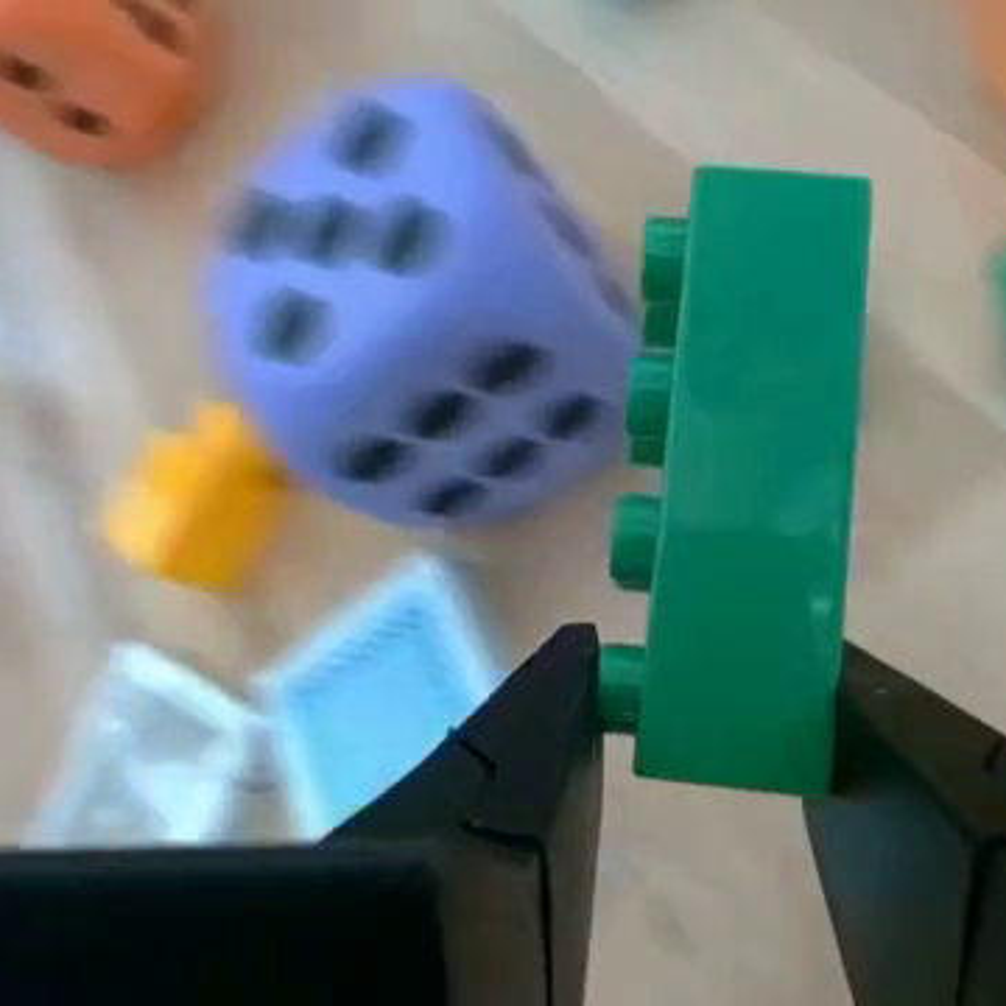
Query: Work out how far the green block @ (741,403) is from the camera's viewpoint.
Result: around 9.1 cm
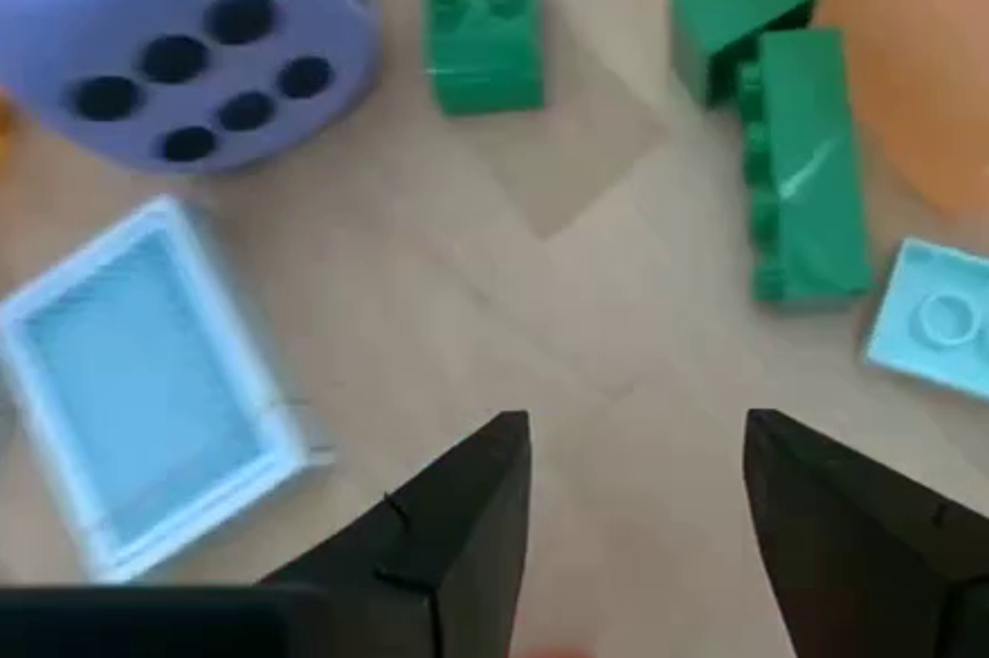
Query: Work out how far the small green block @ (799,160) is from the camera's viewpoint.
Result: around 16.3 cm
